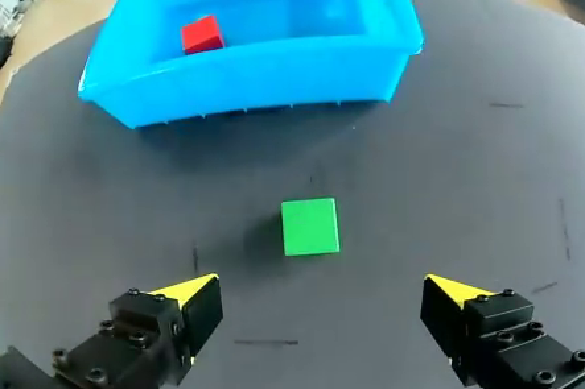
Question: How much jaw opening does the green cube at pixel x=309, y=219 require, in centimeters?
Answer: For the green cube at pixel x=309, y=219, the width is 3cm.

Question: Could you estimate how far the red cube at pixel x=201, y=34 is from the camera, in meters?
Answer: From where the picture was taken, the red cube at pixel x=201, y=34 is about 0.18m away.

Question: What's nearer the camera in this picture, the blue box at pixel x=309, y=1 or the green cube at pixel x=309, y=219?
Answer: For the blue box at pixel x=309, y=1 versus the green cube at pixel x=309, y=219, closer to the camera is the green cube.

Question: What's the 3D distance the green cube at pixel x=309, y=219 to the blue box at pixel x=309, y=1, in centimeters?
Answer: Measured in 3D, the distance from the green cube at pixel x=309, y=219 to the blue box at pixel x=309, y=1 is 21cm.

